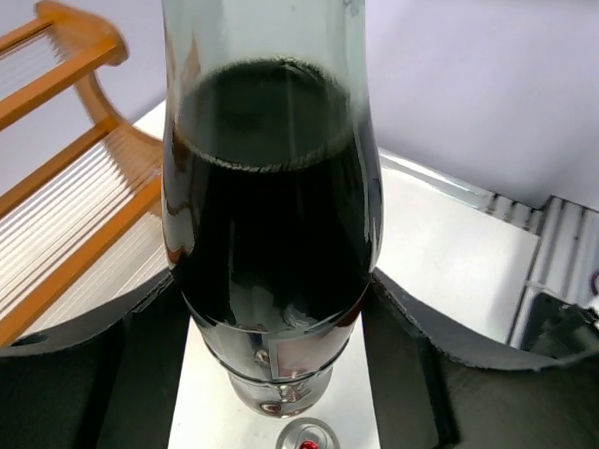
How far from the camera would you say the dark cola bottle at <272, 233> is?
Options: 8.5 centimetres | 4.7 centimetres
8.5 centimetres
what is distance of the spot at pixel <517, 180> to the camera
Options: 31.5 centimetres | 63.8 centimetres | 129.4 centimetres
63.8 centimetres
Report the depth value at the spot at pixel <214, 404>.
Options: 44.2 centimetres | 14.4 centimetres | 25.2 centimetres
44.2 centimetres
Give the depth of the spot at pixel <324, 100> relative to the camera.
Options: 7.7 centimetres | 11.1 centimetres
7.7 centimetres
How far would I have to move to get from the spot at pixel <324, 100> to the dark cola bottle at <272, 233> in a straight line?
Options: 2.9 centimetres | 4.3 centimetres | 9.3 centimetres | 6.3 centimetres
2.9 centimetres
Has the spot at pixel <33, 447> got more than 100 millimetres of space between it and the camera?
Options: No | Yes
No
